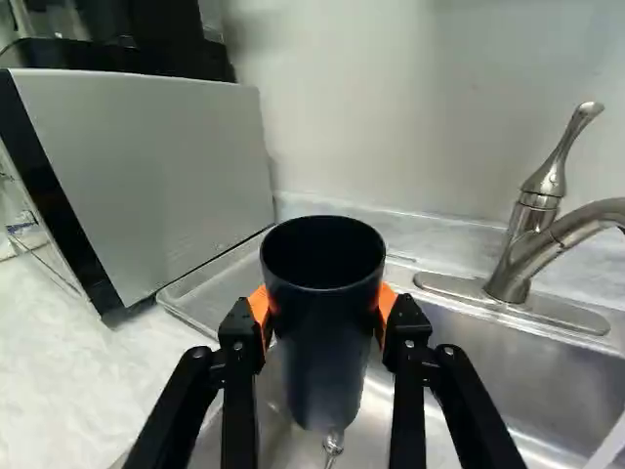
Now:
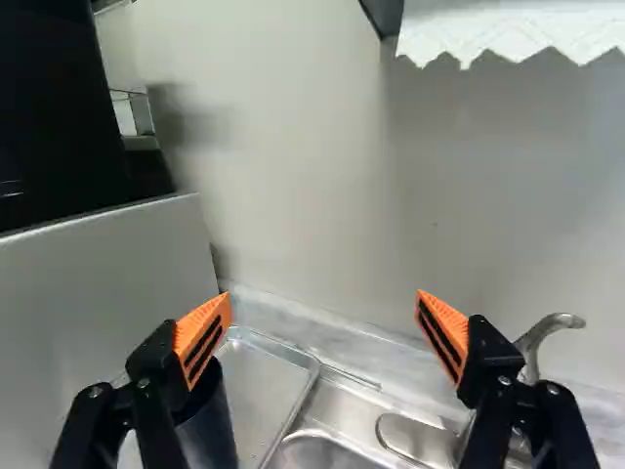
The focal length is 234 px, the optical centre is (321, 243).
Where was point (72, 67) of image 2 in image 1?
out of view
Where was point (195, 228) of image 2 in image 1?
[255, 119]
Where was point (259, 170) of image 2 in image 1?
[309, 66]
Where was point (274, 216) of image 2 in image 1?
[322, 111]
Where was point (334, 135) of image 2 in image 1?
[382, 14]
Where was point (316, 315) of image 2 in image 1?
[358, 204]
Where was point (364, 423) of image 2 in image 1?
[404, 277]
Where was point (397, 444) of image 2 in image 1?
[435, 286]
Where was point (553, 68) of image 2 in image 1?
out of view
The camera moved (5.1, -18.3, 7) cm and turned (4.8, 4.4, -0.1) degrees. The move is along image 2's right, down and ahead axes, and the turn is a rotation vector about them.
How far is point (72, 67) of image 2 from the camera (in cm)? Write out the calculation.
In image 1: out of view, so can't triangulate
Estimated depth: about 25.9 cm
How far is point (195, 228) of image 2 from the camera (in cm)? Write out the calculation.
In image 1: (255, 119)
Lens distortion: small
Corrected for the turn = (255, 119) rotated by (-4.8, -4.4, 0.1) degrees = (238, 140)
Shift in y = 140 - 228 = -88 px
Pixels from centre = 140 - 243 = -103 px
Depth = (focal length * move down - pixels from centre * move ahead) / shift = (234 * (-18.3) - (-103) * 7) / (-88) = (-4282.2 - (-721)) / (-88) = -3561.2 / (-88) = 40.5 cm
